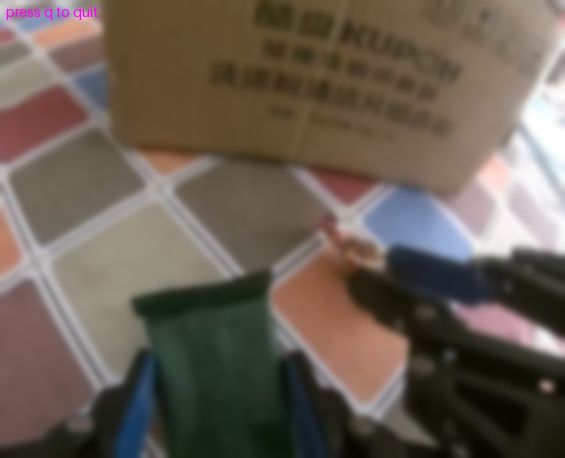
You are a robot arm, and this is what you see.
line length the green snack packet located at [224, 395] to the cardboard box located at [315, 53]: 6 in
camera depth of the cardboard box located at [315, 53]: 6 in
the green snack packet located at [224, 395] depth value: 4 in
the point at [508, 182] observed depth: 11 in
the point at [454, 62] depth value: 6 in
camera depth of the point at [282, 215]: 7 in
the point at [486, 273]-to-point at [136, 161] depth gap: 2 in
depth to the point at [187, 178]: 7 in
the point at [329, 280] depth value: 7 in
